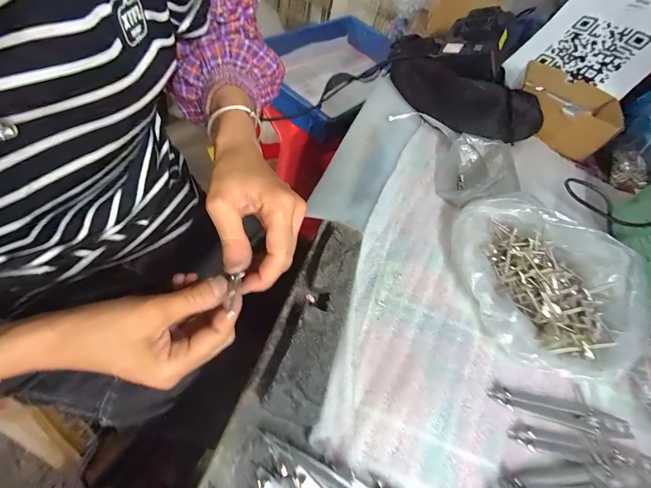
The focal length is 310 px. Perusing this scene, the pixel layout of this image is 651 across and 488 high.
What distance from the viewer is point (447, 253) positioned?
0.344 metres

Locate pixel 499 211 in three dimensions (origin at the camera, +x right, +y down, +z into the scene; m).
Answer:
(0.200, -0.037, 0.352)

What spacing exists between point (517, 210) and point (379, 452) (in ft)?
0.947

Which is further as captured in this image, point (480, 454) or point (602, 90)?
point (602, 90)

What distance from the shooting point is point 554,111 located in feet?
1.588

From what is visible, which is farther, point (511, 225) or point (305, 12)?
point (305, 12)

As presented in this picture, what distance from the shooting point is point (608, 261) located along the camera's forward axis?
330 millimetres

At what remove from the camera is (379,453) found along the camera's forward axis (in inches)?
9.04

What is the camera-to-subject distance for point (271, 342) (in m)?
0.258

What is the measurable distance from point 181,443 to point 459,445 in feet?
1.161

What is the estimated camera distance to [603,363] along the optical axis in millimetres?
279

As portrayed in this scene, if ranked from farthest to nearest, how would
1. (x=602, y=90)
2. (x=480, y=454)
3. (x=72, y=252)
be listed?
(x=602, y=90) > (x=72, y=252) > (x=480, y=454)

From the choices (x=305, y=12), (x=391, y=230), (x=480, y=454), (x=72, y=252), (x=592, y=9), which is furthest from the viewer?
(x=305, y=12)

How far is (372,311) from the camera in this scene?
29.3cm

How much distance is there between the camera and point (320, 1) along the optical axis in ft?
5.183

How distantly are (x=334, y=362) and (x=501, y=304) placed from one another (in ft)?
0.578

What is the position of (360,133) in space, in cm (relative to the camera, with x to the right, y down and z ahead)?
(4.9, -15.7, 43.2)

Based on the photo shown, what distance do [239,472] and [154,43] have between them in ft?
1.013

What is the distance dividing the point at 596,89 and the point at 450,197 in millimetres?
409

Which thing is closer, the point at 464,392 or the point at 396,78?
the point at 464,392

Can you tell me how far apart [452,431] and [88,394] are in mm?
327

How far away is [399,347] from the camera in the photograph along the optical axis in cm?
27.6

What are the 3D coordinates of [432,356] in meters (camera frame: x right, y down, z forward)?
(0.096, 0.100, 0.277)
